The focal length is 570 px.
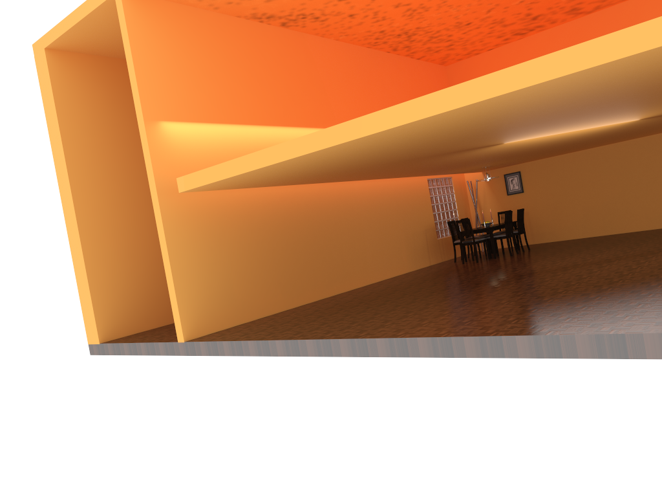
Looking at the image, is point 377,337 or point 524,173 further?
point 524,173

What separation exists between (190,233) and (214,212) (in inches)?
19.4

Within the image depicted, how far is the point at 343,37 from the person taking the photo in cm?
973

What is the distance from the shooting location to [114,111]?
28.5 feet

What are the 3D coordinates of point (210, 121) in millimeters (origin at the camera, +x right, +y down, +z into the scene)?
(-1576, -1652, 7492)

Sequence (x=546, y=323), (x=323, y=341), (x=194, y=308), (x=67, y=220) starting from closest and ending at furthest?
(x=546, y=323) → (x=323, y=341) → (x=194, y=308) → (x=67, y=220)

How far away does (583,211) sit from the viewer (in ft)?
37.3

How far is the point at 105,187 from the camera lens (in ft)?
27.7

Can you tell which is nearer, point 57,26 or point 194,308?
point 194,308

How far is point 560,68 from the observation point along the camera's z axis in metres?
3.74

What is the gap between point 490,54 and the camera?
12.1m

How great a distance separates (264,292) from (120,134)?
11.1ft

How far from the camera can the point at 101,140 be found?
8473 mm

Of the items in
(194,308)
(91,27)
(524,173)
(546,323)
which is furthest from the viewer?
(524,173)

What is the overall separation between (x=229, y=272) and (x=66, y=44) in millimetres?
3982

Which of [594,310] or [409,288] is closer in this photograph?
[594,310]

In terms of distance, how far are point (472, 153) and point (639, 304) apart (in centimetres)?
382

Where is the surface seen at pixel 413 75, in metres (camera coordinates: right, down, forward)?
(1.68, -3.52, 11.66)

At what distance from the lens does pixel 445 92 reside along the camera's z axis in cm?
427

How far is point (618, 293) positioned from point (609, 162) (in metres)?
6.80

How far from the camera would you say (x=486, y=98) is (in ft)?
13.4

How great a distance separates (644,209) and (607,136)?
2.39 metres

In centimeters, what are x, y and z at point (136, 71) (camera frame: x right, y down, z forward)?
(-229, -208, 673)
